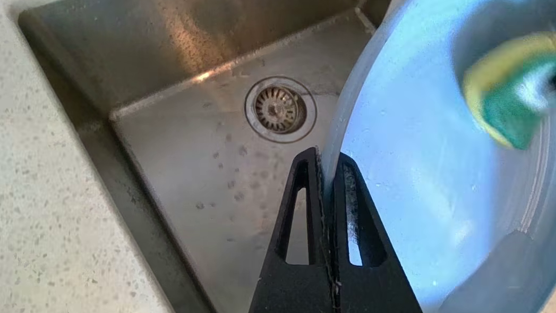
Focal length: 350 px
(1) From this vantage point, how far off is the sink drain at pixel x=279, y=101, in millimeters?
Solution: 545
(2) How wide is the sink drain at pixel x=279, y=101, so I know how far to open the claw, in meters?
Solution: 0.112
